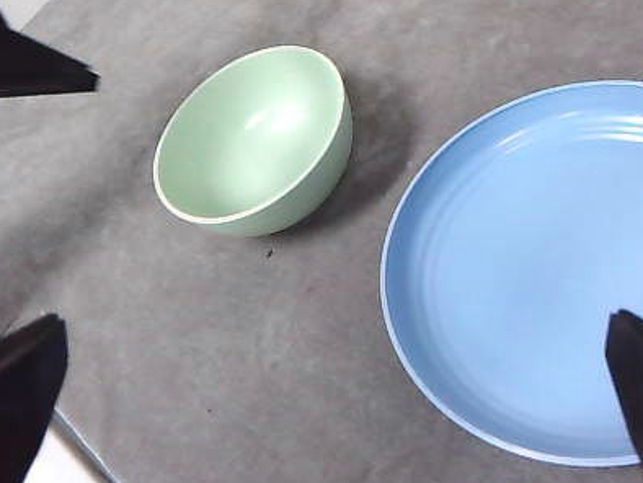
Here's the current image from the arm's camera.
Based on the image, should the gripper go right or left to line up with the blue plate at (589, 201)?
right
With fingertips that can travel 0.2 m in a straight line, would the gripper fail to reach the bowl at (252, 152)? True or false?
true
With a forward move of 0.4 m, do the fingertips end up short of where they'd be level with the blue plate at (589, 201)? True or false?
false
